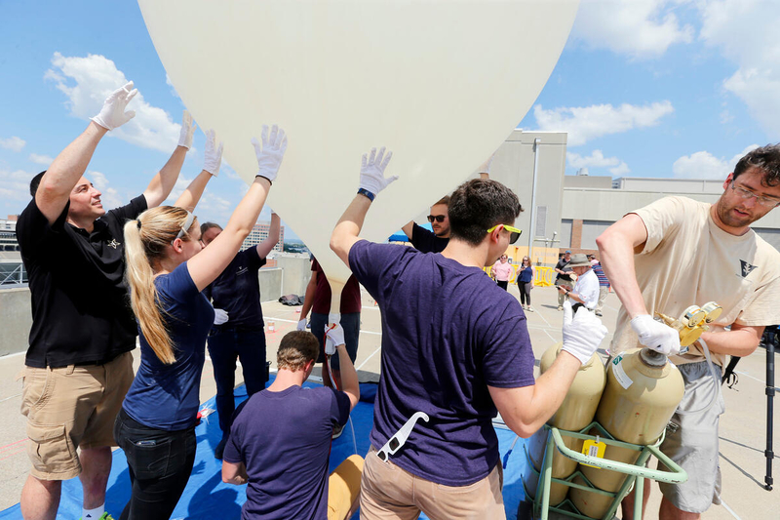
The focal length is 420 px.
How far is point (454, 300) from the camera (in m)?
1.092
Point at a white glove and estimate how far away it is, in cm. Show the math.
Location: (581, 333)
Endpoints: (569, 301), (587, 361)
Size in pixels = sqrt((587 - 569)^2 + (361 - 301)^2) = 63 px
Physical size: about 16.6 cm
Distance = focal length * physical size / size in pixels = 420 * 16.6 / 63 = 110.7 cm
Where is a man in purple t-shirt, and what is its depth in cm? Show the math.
Location: (450, 357)
Endpoints: (453, 193), (456, 515)
Size in pixels = sqrt((456 - 453)^2 + (515 - 193)^2) = 322 px
Physical size: about 86.9 cm
Distance = focal length * physical size / size in pixels = 420 * 86.9 / 322 = 113.3 cm
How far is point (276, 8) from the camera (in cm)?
135.6
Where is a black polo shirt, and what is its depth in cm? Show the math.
Location: (77, 287)
Endpoints: (69, 205), (79, 363)
Size in pixels = sqrt((79 - 69)^2 + (363 - 205)^2) = 158 px
Physical size: about 58.5 cm
Distance = focal length * physical size / size in pixels = 420 * 58.5 / 158 = 155.5 cm
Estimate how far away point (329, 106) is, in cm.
148.4
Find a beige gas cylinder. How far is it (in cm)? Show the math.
Location: (632, 413)
Endpoints: (589, 514), (659, 354)
Size in pixels = sqrt((659 - 589)^2 + (514 - 354)^2) = 175 px
Physical size: about 55.1 cm
Distance = focal length * physical size / size in pixels = 420 * 55.1 / 175 = 132.2 cm
